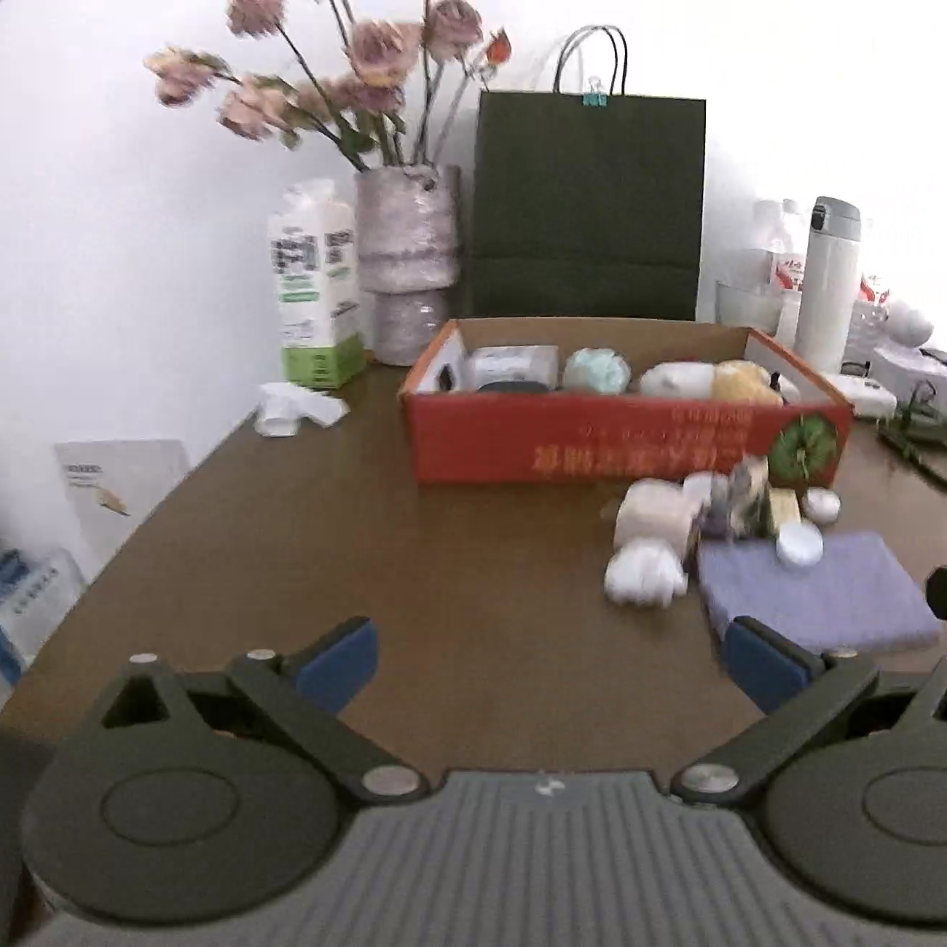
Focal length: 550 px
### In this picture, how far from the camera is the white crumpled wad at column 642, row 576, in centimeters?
Around 27.9 centimeters.

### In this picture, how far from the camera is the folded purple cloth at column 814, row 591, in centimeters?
Roughly 28.7 centimeters.

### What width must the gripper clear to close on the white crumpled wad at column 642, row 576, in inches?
About 1.7 inches, judging by the image.

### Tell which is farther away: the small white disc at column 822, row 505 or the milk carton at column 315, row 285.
The milk carton, I'd say.

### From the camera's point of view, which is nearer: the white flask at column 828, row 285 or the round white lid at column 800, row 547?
It looks like the round white lid is nearer.

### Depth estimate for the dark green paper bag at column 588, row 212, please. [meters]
About 0.533 meters.

